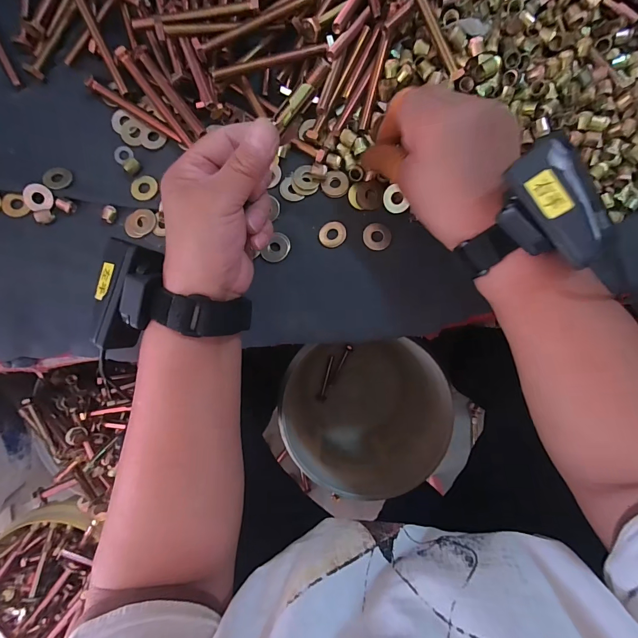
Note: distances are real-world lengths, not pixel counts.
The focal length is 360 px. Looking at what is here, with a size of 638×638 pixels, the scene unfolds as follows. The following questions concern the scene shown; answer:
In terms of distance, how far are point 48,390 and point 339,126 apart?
1.821 ft

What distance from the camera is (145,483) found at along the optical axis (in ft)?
0.77

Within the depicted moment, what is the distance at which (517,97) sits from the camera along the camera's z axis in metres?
0.29

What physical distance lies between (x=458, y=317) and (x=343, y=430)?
524 millimetres

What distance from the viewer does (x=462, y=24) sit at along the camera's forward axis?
0.28m

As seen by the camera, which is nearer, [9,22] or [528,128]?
[528,128]

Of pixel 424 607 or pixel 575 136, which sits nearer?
pixel 424 607

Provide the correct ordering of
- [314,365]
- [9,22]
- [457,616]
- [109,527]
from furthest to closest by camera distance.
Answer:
[314,365] > [9,22] > [109,527] > [457,616]

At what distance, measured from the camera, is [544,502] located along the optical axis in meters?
0.40

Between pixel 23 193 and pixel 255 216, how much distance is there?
0.24m

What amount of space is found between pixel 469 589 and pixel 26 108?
0.54 m

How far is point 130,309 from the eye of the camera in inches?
8.76

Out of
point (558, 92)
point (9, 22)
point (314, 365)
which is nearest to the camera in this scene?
point (558, 92)

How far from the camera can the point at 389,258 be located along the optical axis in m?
0.31

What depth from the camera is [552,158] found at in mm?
187

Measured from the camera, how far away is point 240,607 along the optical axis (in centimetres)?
23.7

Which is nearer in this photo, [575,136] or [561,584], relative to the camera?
[561,584]

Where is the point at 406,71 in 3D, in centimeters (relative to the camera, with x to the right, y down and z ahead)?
(7.1, -20.2, 29.0)

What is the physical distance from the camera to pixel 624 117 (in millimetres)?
296

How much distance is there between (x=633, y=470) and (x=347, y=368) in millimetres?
569

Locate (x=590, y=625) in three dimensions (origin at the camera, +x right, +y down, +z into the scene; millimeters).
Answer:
(147, 167, 193)

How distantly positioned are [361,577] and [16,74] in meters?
0.53

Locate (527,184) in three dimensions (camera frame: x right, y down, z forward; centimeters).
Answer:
(11.6, -7.4, 19.7)
